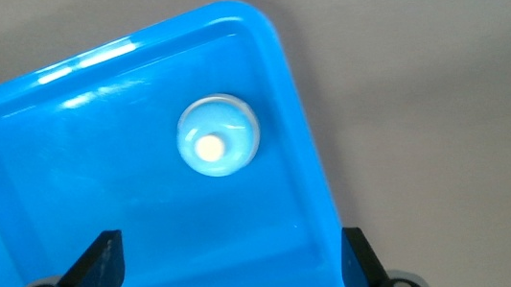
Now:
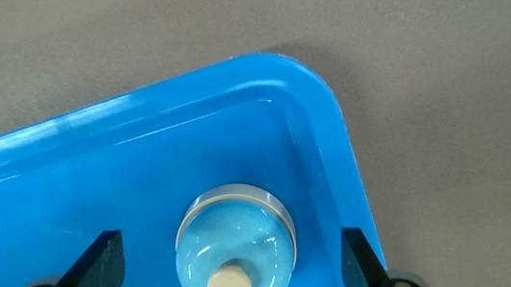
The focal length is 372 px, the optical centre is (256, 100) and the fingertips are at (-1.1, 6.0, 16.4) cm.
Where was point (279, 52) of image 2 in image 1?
[243, 2]
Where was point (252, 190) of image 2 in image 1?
[227, 96]
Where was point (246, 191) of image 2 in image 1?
[223, 96]
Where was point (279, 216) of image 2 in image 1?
[245, 112]
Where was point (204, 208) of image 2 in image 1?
[196, 107]
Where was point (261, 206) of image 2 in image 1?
[233, 105]
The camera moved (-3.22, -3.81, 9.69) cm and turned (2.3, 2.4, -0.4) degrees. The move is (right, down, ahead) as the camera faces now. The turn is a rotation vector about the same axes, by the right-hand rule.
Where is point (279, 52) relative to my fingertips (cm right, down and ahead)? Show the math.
Same point in image 1: (243, 2)
Lens distortion: small
Without the rotation = (243, 2) rotated by (-2.3, -2.4, 0.4) degrees = (228, 17)
Disparity in x = 228 - 279 = -51 px
Pixels from centre = 228 - 256 = -28 px
Depth = (focal length * move right - pixels from centre * move ahead) / disparity = (372 * (-3.22) - (-28) * 9.69) / (-51) = (-1197.84 - (-271.32)) / (-51) = -926.52 / (-51) = 18.2 cm
Right of the camera = (x - centre x) * depth / focal length = (279 - 256) * 18.2 / 372 = 1.1 cm
Down from the camera = (y - centre y) * depth / focal length = (52 - 100) * 18.2 / 372 = -2.3 cm
From the fingertips = (right, down, depth) - fingertips = (1.1, -2.3, 18.2) - (-1.1, 6.0, 16.4) = (2.2, -8.3, 1.8) cm
Is that point where the fingertips would close? no
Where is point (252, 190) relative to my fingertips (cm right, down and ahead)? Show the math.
Same point in image 1: (227, 96)
Lens distortion: small
Without the rotation = (227, 96) rotated by (-2.3, -2.4, 0.4) degrees = (211, 111)
Disparity in y = 111 - 190 = -79 px
Pixels from centre = 111 - 100 = 11 px
Depth = (focal length * move down - pixels from centre * move ahead) / disparity = (372 * (-3.81) - 11 * 9.69) / (-79) = (-1417.32 - 106.59) / (-79) = -1523.91 / (-79) = 19.3 cm
Right of the camera = (x - centre x) * depth / focal length = (252 - 256) * 19.3 / 372 = -0.2 cm
Down from the camera = (y - centre y) * depth / focal length = (190 - 100) * 19.3 / 372 = 4.7 cm
From the fingertips = (right, down, depth) - fingertips = (-0.2, 4.7, 19.3) - (-1.1, 6.0, 16.4) = (0.9, -1.3, 2.9) cm
Is that point where the fingertips would close? no
